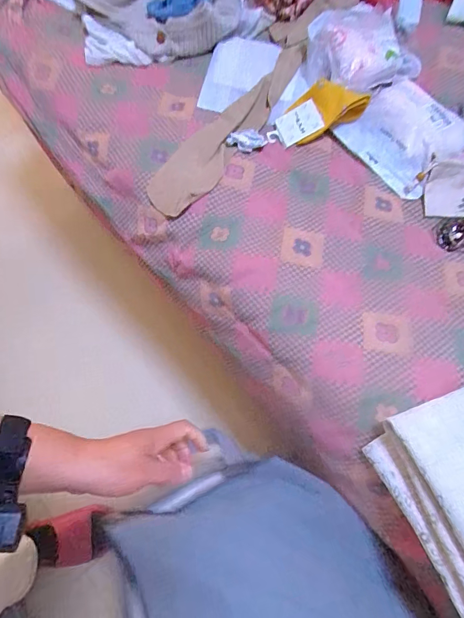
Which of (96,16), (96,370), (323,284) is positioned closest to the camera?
(323,284)

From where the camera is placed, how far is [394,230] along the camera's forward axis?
55.2 centimetres

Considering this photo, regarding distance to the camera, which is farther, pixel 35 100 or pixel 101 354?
pixel 101 354

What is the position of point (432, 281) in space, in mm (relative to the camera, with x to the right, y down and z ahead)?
(281, -38, 524)

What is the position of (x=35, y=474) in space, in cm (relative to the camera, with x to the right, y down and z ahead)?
(-16.9, 14.3, 32.3)

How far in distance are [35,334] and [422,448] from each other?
138.6 centimetres

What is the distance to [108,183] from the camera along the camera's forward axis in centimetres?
60.4

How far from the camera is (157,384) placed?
146.8 centimetres

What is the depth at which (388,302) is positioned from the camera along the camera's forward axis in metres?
0.501

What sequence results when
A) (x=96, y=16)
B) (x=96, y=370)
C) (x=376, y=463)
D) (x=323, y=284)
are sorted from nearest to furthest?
(x=376, y=463)
(x=323, y=284)
(x=96, y=16)
(x=96, y=370)

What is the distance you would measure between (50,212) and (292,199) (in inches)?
42.91

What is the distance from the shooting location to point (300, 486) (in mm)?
488

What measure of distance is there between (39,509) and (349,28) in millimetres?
1121

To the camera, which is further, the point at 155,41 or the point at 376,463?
the point at 155,41

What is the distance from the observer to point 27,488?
0.326 meters

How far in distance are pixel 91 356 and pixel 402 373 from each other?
4.072ft

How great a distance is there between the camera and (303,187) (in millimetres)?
561

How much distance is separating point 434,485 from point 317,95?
1.815ft

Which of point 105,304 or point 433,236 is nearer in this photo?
point 433,236

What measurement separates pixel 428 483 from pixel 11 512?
0.382m

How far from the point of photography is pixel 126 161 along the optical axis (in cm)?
56.6

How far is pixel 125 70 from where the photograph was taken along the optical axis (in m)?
0.635

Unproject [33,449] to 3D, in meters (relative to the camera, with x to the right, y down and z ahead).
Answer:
(-0.170, 0.121, 0.322)
